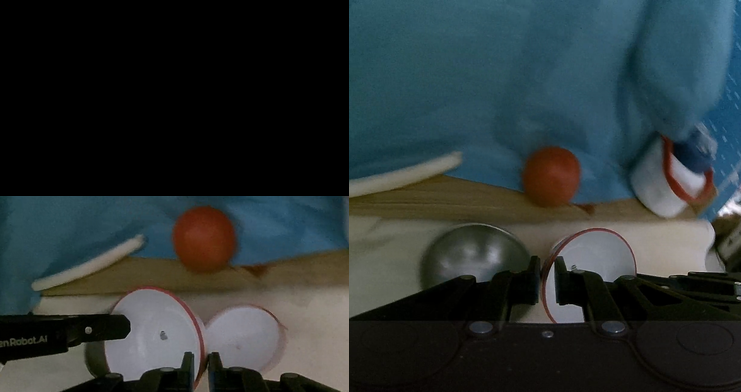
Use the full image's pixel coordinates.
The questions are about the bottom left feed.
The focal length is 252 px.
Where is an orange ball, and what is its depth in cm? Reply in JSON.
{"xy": [204, 239], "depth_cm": 24.5}
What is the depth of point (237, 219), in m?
0.274
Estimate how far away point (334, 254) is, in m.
0.233
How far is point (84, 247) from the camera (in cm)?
35.6
